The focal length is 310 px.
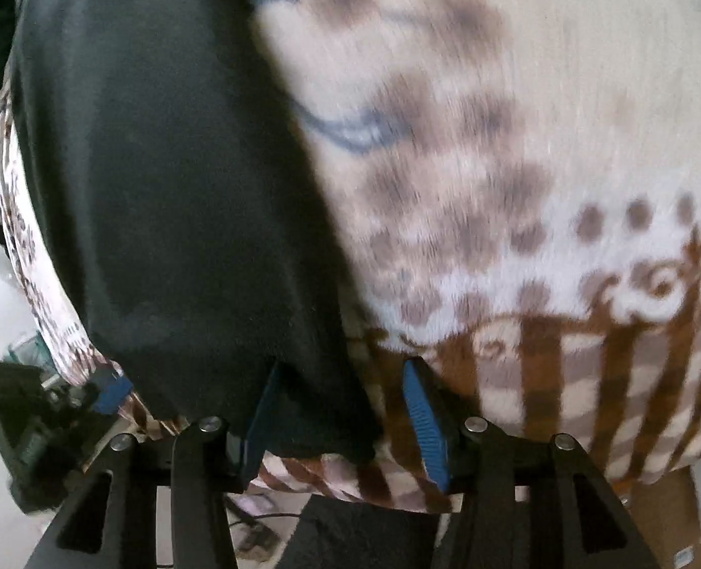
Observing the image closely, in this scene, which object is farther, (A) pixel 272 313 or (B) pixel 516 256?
(A) pixel 272 313

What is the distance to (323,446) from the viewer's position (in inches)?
5.49

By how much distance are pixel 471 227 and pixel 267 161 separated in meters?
0.069

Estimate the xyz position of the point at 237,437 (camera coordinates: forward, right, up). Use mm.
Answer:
(75, -31, -43)

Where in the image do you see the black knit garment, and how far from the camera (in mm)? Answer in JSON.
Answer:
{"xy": [156, 183], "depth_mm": 116}

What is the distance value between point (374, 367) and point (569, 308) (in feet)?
0.252

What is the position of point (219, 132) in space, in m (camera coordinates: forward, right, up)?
(0.096, -0.047, 0.055)

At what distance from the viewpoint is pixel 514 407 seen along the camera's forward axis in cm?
10.6

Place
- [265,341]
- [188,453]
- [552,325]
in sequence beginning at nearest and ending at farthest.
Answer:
1. [188,453]
2. [552,325]
3. [265,341]

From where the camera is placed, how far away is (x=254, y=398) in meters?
0.102

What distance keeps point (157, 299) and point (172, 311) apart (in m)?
0.012

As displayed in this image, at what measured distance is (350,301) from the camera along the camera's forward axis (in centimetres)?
11.2

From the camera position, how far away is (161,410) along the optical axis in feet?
0.616

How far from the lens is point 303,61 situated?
81 mm

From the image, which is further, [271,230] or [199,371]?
[199,371]

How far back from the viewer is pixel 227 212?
0.353ft

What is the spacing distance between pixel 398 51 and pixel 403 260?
6.6 cm

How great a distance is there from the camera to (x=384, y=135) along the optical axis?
0.277 feet

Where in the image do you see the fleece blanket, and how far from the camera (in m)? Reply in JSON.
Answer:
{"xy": [572, 91], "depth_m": 0.059}
